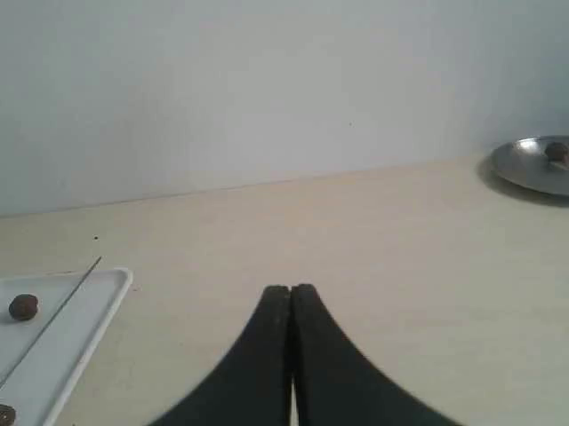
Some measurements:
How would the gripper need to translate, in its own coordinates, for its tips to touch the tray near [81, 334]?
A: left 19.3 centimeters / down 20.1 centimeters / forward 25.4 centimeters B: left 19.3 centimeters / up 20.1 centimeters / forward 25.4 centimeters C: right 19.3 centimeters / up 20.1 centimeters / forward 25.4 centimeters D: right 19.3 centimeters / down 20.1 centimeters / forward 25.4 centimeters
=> A
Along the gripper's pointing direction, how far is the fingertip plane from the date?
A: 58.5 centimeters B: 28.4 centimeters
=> B
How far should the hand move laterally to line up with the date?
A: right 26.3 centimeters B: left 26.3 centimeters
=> B
